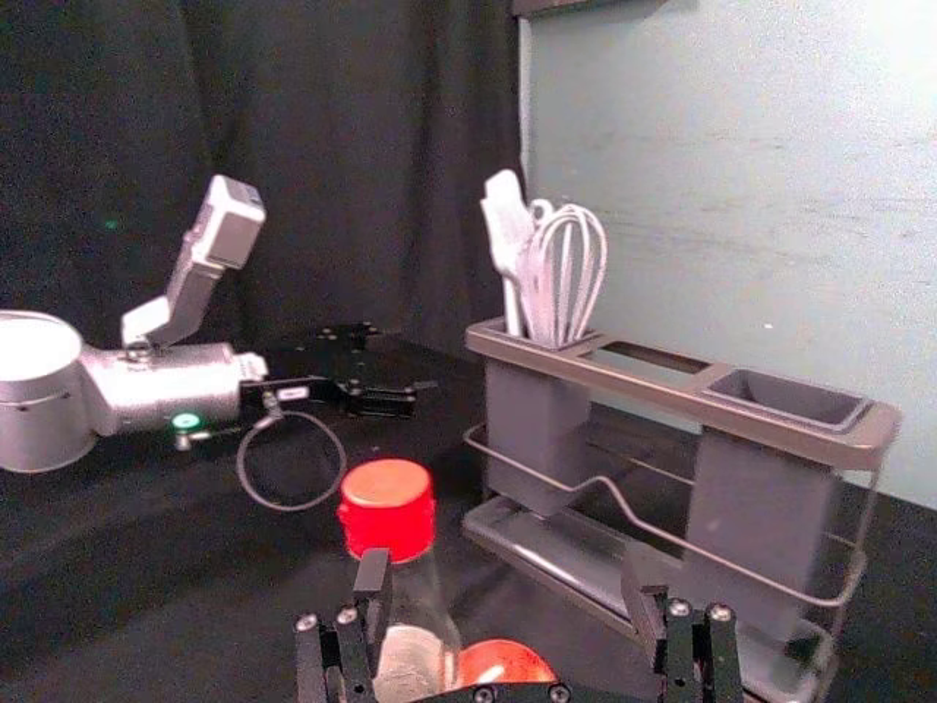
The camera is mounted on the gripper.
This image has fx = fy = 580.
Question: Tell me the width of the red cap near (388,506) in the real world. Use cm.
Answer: Width-wise, the red cap near (388,506) comes in at 3.0 cm.

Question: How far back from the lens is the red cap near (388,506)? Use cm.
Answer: The red cap near (388,506) appears at a camera distance of 17.5 cm.

